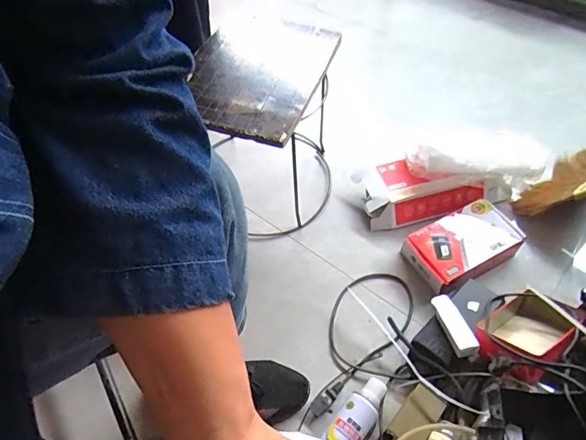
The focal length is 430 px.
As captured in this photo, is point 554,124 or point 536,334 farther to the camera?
point 554,124

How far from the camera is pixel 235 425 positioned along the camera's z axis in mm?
230

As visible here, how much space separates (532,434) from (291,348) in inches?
14.42

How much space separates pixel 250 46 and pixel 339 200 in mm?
1083

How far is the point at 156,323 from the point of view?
0.743ft

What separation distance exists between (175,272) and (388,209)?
700mm

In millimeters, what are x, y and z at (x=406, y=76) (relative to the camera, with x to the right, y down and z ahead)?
(360, -456, 1370)

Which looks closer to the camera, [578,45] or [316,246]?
[316,246]

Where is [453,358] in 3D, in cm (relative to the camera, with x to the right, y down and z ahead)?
(25.0, 21.5, 67.1)

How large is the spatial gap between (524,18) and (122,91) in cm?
150.8

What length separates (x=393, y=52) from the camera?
1359mm

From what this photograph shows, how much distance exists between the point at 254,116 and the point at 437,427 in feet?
1.776

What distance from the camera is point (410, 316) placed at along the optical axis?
0.793 meters

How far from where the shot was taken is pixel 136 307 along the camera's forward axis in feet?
0.739

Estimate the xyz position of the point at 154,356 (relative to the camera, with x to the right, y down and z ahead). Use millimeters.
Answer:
(-75, 73, 232)

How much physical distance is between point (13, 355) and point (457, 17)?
1507 millimetres

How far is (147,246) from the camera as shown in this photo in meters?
0.228

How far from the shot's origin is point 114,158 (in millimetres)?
231

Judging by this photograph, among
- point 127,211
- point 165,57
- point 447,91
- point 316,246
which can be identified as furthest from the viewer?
point 447,91

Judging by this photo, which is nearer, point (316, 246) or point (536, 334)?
point (536, 334)

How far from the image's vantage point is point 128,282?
0.738ft

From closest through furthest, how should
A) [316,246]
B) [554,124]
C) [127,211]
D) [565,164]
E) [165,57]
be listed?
[127,211], [165,57], [316,246], [565,164], [554,124]

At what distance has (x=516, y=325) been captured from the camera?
2.452 feet
